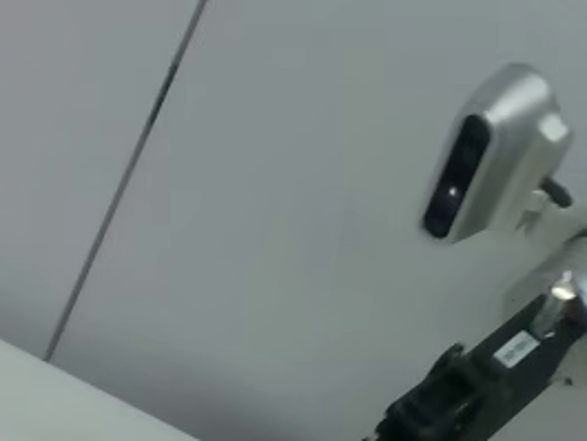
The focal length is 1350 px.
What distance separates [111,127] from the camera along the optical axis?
827 mm

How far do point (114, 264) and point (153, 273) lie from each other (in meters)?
0.026

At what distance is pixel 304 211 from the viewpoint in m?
0.814

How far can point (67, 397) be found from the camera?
78.3 cm

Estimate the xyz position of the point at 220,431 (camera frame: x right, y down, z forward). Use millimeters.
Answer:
(-45, 131, 832)

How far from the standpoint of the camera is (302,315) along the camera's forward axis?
0.819 m

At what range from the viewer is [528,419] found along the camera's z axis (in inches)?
31.63

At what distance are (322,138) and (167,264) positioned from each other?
12.3 centimetres

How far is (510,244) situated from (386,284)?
0.249 ft

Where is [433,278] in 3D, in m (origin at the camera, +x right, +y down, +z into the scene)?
(0.083, 0.034, 0.806)

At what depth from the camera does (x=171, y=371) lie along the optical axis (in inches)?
32.80

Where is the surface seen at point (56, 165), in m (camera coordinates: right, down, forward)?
(-0.147, -0.035, 0.834)

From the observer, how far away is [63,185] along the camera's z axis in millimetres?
834

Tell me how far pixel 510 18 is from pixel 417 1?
54 millimetres

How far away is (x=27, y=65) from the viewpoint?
832 mm

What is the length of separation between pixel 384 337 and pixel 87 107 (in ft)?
0.753

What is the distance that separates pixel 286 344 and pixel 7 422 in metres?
0.191

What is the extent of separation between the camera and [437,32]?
795mm
